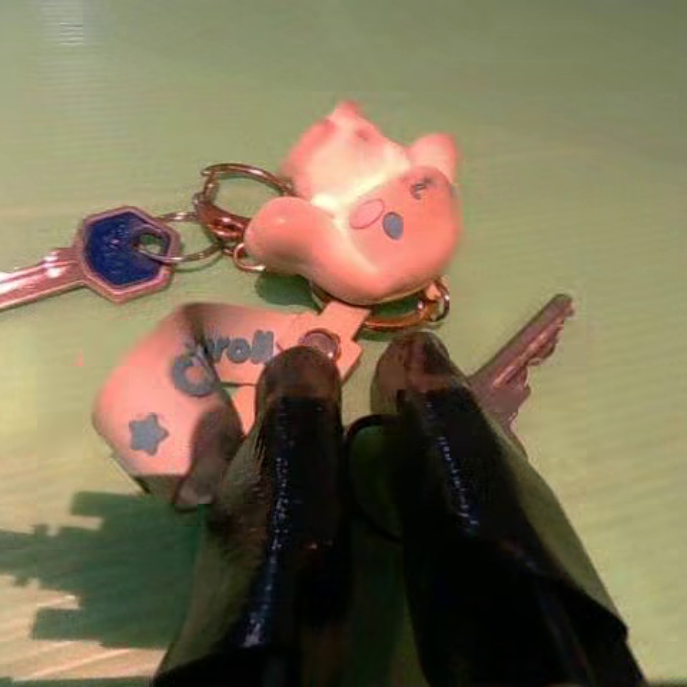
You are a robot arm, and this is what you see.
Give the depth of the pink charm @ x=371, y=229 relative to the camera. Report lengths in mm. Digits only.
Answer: 116
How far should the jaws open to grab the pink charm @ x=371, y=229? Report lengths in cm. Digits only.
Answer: 4.1
